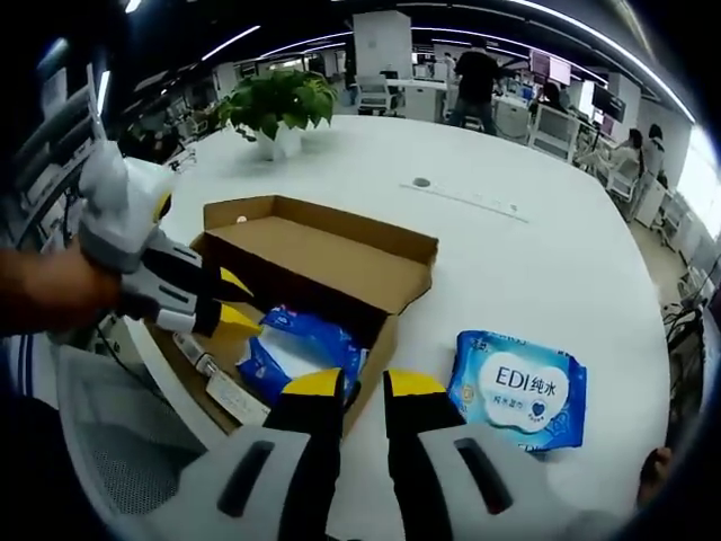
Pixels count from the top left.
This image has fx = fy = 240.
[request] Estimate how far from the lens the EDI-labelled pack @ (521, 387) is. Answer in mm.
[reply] Around 170 millimetres.
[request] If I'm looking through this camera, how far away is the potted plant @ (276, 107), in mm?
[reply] Around 507 millimetres.
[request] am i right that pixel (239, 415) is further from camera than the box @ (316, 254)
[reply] No.
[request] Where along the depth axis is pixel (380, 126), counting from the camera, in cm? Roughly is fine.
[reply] Around 82 centimetres.
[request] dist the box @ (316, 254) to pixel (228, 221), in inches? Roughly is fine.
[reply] Around 7 inches.
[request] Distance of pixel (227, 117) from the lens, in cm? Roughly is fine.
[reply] Around 51 centimetres.
